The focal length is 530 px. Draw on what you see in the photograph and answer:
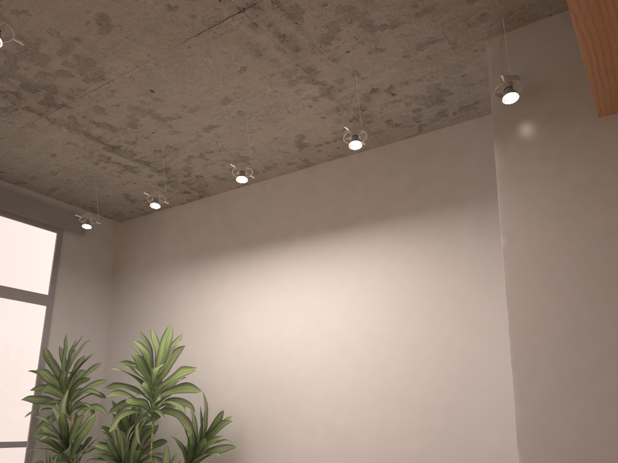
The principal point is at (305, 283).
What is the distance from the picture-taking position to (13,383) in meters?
4.43

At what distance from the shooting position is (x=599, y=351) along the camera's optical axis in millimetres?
2178

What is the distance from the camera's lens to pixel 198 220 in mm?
4840

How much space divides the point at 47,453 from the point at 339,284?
8.37 ft

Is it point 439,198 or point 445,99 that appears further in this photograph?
point 439,198

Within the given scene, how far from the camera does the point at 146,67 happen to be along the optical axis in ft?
9.99

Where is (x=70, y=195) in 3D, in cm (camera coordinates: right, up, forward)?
(-213, 80, 485)

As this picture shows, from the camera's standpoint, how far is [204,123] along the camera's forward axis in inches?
143

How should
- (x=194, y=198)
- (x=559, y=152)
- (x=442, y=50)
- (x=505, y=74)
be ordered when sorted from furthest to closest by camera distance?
(x=194, y=198) > (x=442, y=50) > (x=505, y=74) > (x=559, y=152)

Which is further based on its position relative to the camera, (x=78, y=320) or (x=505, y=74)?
(x=78, y=320)

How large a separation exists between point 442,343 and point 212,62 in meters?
2.14

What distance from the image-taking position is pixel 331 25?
8.84ft

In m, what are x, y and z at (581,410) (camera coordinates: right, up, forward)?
(1.13, -0.52, 2.17)

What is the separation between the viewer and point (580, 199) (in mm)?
2345

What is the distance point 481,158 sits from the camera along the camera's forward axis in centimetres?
342

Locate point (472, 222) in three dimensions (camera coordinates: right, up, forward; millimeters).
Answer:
(1053, 381, 3357)

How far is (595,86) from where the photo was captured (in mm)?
2156

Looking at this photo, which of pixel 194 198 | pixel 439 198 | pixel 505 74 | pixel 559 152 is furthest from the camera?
pixel 194 198

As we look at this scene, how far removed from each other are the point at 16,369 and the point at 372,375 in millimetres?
3017

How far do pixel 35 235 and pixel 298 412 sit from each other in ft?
9.43

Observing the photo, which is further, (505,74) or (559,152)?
(505,74)

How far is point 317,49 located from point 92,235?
10.8ft

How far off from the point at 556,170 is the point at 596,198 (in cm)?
22
